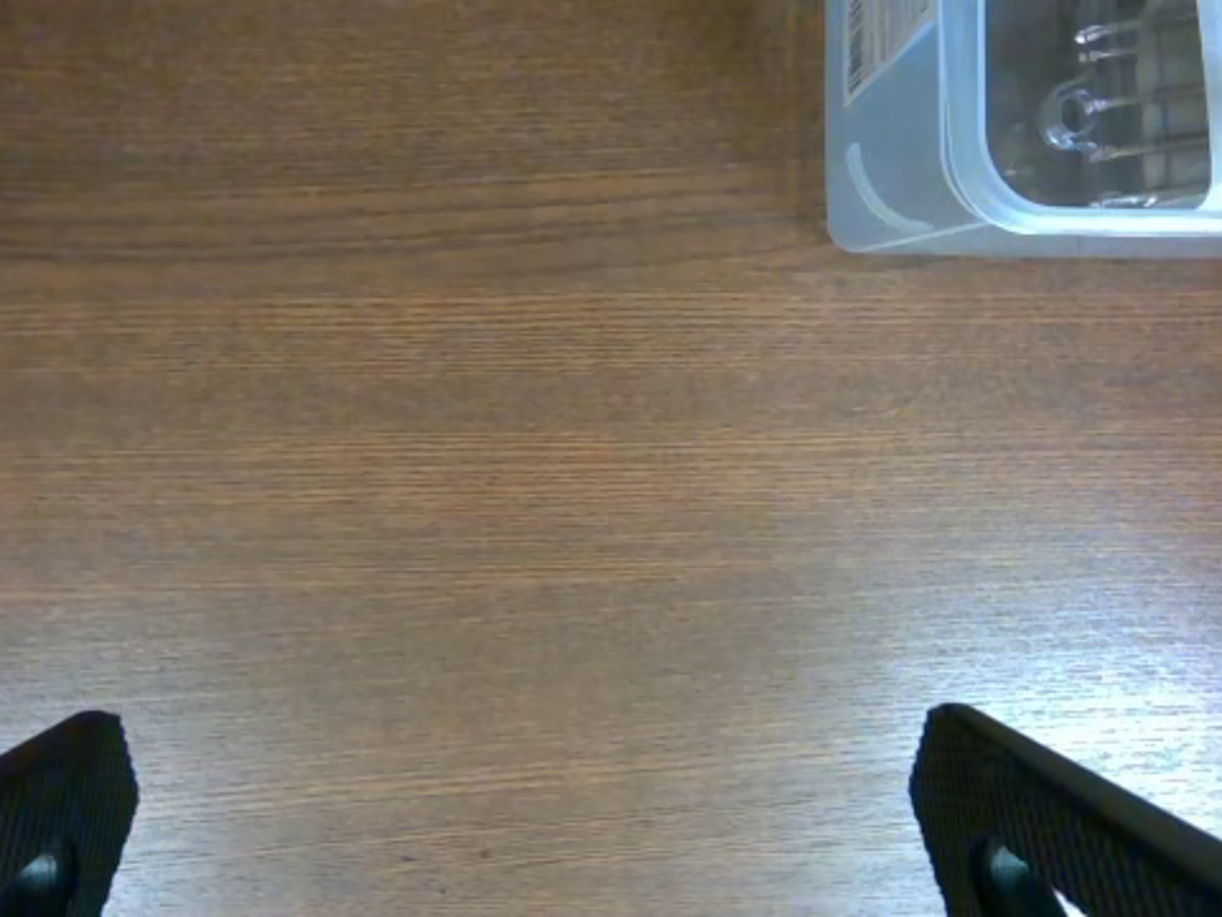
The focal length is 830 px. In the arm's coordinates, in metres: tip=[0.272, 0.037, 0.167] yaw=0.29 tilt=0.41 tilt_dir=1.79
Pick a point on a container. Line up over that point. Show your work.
Container: pixel (1073, 128)
Going straight down, the gripper lands at: (508, 534)
Gap right in the picture ≈ 0.186 m
Gap up in the picture ≈ 0.138 m
Picture right, in the arm's axes = (cos(yaw), sin(yaw)) = (cos(0.29), sin(0.29)) = (0.958, 0.286)
Picture up, in the arm's axes = (-sin(yaw), cos(yaw)) = (-0.286, 0.958)
Move = gap right · picture right + gap up · picture up = 0.186 · (0.958, 0.286) + 0.138 · (-0.286, 0.958) = (0.139, 0.185) m
New position = tip + move = (0.272, 0.037) + (0.139, 0.185) = (0.411, 0.222) m
Length of the move = √(0.139² + 0.185²) = 0.231 m
Lined up before the move (within 0.02 m)? 0.231 ≥ 0.02, so no
